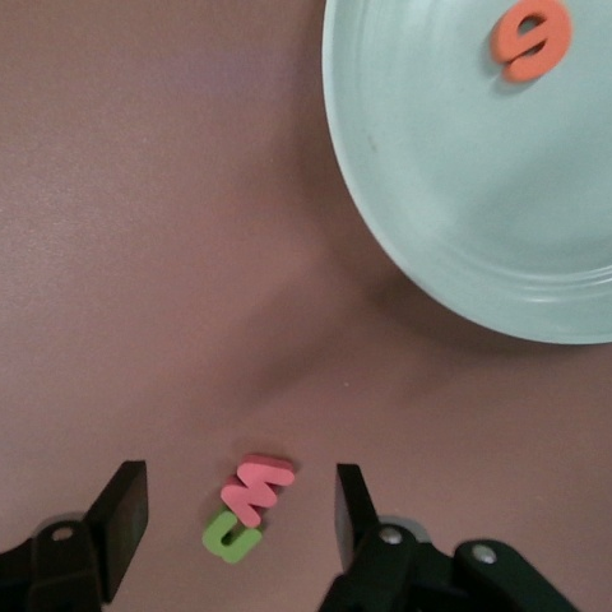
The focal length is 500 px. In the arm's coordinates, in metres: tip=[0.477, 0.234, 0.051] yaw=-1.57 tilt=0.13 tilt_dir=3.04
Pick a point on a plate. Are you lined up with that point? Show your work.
Plate: pixel (523, 200)
Going straight down, the gripper lands at: (251, 410)
Gap right in the image ≈ 0.108 m
Gap up in the image ≈ 0.091 m
Image right, in the arm's axes = (cos(yaw), sin(yaw)) = (cos(-1.57), sin(-1.57)) = (0.001, -1.000)
Image up, in the arm's axes = (-sin(yaw), cos(yaw)) = (1.000, 0.001)
Move = gap right × image right + gap up × image up = 0.108 × (0.001, -1.000) + 0.091 × (1.000, 0.001) = (0.091, -0.108) m
New position = tip + move = (0.477, 0.234) + (0.091, -0.108) = (0.568, 0.126) m
Distance to move = √(0.091² + (-0.108)²) = 0.141 m
Lined up (within 0.02 m)? 0.141 ≥ 0.02, so no
